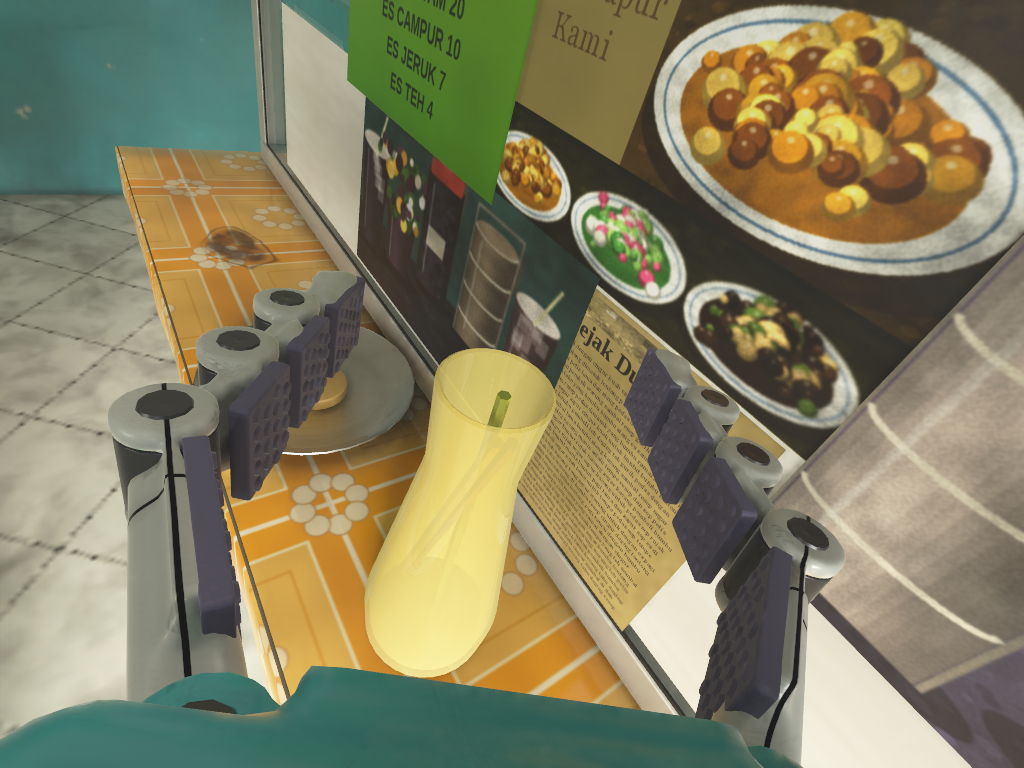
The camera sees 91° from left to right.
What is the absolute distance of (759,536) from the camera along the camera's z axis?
9.9cm

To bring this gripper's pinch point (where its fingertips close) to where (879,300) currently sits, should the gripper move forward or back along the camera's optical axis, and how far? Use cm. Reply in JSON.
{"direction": "forward", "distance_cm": 3.8}

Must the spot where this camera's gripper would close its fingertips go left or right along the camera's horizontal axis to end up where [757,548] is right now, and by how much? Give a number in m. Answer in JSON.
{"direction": "right", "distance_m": 0.051}

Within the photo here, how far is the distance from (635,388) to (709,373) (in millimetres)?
107

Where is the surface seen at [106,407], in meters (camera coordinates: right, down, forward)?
(-1.074, 0.062, 1.331)

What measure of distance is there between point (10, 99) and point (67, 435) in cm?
139.7

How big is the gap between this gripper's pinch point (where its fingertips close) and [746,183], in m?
0.148

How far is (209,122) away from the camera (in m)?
2.116

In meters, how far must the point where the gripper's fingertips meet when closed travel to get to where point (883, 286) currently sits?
0.148

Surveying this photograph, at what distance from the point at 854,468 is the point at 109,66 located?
2.591 meters

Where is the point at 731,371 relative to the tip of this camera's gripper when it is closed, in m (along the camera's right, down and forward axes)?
(0.109, 0.001, 0.093)

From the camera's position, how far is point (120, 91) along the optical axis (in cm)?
190.0

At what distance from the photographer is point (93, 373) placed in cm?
140.1

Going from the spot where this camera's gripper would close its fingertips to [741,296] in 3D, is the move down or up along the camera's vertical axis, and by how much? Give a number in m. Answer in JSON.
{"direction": "up", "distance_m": 0.034}

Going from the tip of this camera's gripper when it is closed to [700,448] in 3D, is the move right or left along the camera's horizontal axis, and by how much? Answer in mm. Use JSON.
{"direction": "right", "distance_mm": 48}

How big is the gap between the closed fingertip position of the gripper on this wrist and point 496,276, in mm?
244

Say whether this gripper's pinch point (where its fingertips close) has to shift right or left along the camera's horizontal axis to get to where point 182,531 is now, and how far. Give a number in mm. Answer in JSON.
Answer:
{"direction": "left", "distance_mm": 39}

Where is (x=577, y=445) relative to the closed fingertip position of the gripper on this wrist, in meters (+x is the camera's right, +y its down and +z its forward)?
(0.048, 0.049, 0.198)

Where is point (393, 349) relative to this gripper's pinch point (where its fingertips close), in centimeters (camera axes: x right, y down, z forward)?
(-12.6, -3.1, 39.8)

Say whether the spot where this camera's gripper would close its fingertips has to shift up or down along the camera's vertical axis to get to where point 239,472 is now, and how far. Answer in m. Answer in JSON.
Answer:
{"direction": "down", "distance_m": 0.023}
